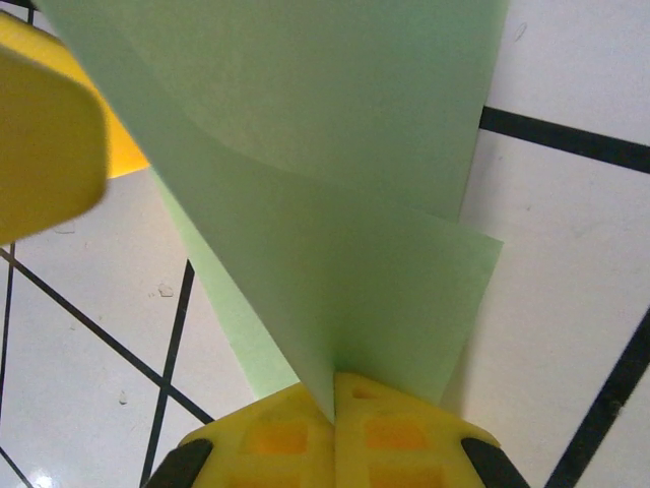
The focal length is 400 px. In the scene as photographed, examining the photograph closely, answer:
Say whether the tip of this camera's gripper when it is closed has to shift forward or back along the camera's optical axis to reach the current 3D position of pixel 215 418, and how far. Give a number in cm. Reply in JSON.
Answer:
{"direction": "forward", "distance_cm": 2.5}

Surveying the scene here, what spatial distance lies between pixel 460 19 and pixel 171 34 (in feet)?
0.196

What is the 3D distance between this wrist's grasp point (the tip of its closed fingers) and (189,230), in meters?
0.060

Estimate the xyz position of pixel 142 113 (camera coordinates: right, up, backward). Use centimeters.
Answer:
(-4.0, 2.9, -8.7)

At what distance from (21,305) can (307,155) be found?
156 millimetres

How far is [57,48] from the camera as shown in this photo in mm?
79

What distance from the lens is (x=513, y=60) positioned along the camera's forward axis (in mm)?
70

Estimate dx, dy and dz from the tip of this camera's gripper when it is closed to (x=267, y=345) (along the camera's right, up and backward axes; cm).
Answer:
(-1.7, 0.9, -1.1)

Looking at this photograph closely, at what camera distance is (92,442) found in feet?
0.503

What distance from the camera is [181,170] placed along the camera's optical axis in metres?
0.089

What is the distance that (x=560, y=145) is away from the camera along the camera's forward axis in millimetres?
68

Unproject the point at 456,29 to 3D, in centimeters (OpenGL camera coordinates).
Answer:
(2.4, 3.9, -7.2)

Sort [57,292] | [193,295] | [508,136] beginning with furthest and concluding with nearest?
[57,292]
[193,295]
[508,136]

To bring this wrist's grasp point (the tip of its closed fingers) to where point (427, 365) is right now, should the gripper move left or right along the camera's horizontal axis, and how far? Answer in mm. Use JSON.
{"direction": "right", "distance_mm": 19}

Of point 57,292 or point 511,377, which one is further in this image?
point 57,292

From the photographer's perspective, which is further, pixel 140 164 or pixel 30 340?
pixel 30 340

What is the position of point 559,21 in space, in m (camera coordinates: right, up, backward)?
(0.039, 0.038, -0.066)

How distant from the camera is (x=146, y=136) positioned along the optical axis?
87 millimetres

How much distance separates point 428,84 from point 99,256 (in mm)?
120

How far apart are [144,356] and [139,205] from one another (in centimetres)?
4.9

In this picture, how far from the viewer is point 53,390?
164 mm

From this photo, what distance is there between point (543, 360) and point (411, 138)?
4.8cm

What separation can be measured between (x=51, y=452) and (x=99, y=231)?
108 mm

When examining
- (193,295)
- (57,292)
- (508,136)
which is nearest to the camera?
(508,136)

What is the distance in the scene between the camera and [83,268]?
14.3cm

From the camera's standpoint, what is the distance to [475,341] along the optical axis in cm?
7.8

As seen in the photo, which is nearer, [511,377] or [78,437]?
[511,377]
